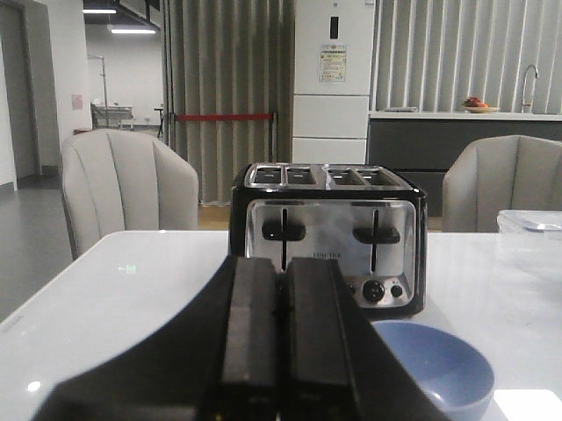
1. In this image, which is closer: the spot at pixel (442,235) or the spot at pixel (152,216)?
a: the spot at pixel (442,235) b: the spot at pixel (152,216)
a
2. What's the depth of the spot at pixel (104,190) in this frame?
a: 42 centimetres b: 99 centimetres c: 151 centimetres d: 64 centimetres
c
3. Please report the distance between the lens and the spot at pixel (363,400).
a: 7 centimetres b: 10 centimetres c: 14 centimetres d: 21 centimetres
a
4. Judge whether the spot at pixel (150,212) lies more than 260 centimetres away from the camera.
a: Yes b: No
b
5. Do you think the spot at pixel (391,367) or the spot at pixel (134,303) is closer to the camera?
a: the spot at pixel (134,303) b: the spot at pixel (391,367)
b
